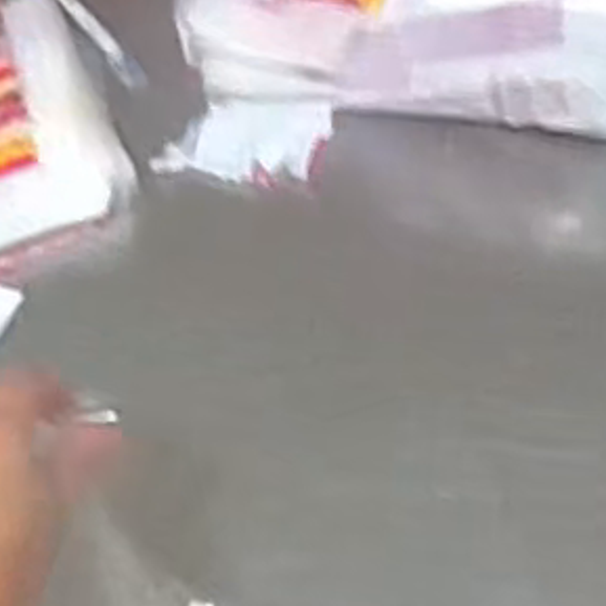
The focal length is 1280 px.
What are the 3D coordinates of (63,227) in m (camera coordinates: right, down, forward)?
(-0.142, -0.046, 0.777)

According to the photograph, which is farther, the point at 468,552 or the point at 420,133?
the point at 420,133

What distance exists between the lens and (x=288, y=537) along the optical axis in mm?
663

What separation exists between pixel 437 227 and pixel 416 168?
4.0 cm

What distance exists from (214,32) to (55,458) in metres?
0.40

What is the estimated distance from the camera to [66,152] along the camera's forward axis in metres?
0.78

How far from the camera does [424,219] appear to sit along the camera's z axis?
787 millimetres

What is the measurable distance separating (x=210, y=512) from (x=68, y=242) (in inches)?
8.17

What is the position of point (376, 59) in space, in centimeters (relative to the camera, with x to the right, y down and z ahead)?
(4.4, -14.5, 75.1)

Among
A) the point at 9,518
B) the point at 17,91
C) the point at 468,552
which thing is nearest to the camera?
the point at 9,518

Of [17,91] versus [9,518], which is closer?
[9,518]

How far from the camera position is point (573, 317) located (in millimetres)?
743

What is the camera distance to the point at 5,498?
0.46 metres

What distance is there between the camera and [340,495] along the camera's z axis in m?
0.68

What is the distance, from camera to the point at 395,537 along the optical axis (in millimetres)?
672

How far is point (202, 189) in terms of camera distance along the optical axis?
788 mm

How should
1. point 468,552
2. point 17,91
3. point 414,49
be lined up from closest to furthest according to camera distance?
point 468,552, point 414,49, point 17,91

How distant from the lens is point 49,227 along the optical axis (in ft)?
2.54

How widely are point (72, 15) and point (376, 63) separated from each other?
238 millimetres

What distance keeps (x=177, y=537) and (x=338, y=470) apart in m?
0.09

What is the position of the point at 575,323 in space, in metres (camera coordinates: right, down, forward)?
(0.159, 0.012, 0.740)

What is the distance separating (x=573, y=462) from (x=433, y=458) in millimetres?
75
